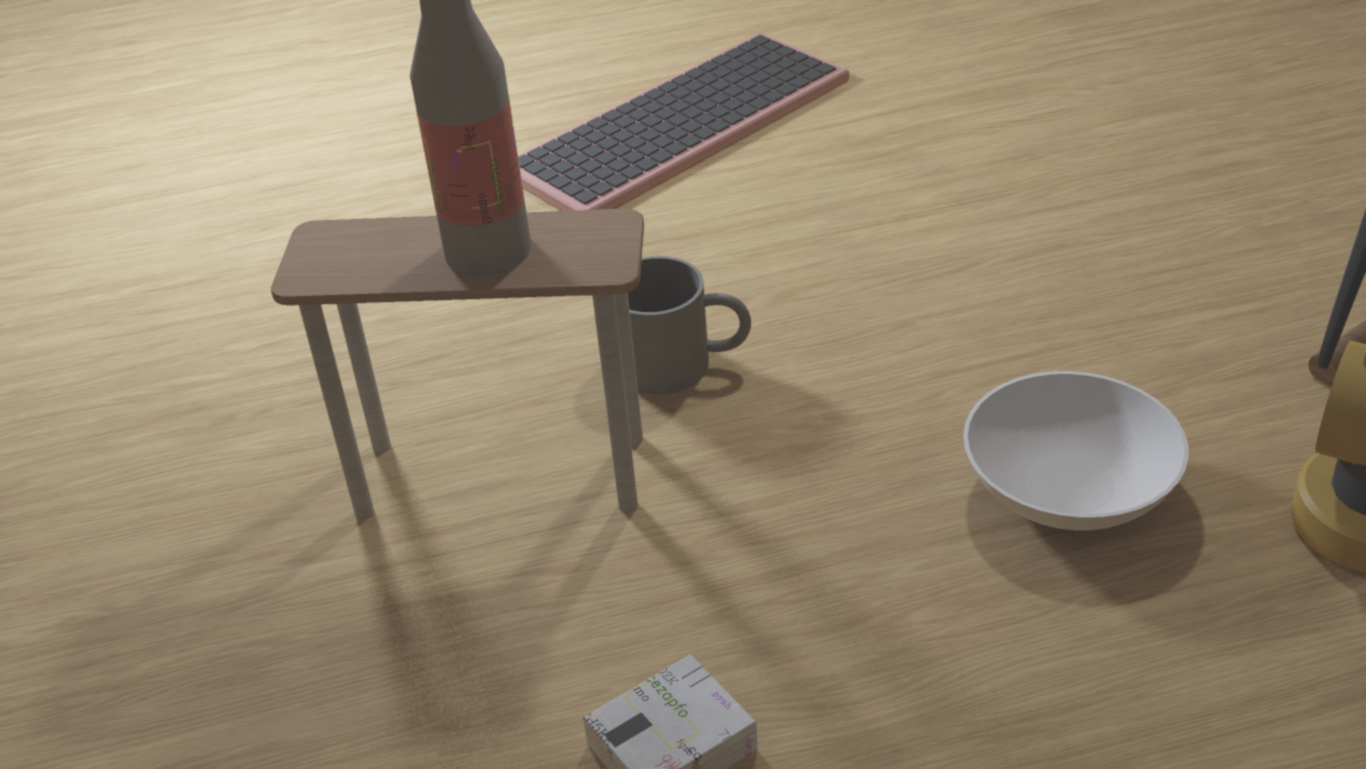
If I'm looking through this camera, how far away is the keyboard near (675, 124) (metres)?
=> 1.60m.
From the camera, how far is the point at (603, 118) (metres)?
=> 1.62m.
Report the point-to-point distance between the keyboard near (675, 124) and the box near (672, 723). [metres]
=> 0.75m.
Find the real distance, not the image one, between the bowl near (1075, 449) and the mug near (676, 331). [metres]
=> 0.32m.
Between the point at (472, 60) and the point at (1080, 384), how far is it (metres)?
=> 0.52m.
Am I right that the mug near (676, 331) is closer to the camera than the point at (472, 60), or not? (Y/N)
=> N.
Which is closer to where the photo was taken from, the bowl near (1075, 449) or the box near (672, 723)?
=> The box.
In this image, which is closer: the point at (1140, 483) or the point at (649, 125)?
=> The point at (1140, 483).
